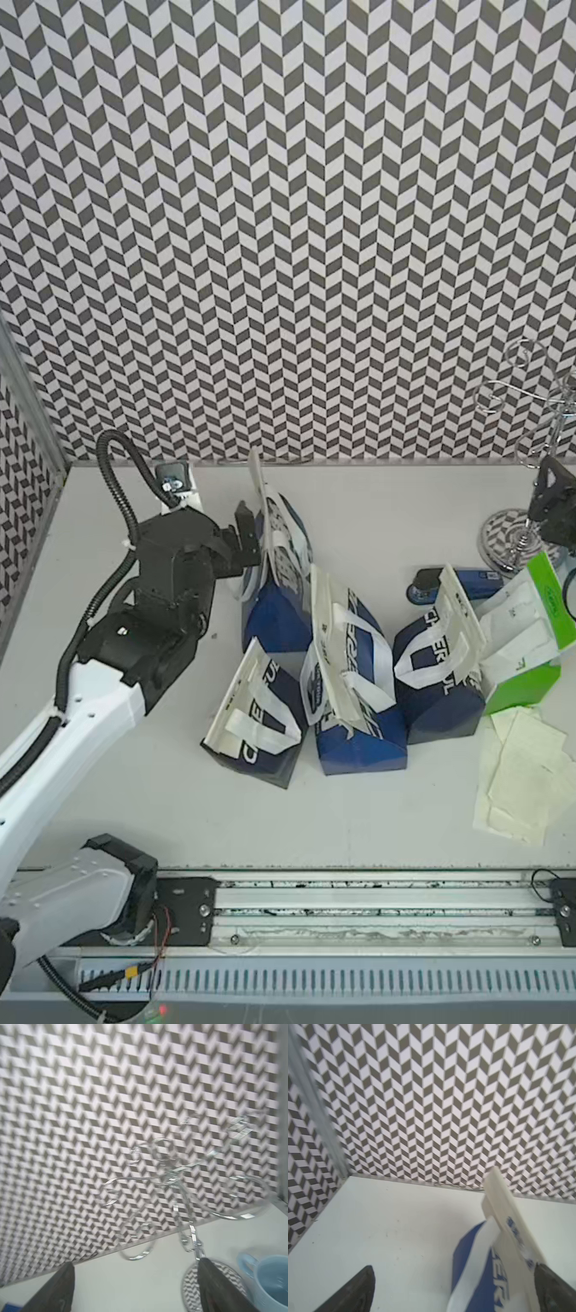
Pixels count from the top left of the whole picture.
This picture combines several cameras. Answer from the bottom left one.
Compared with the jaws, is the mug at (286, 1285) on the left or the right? I'm going with right.
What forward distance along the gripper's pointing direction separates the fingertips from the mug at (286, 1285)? Approximately 125mm.
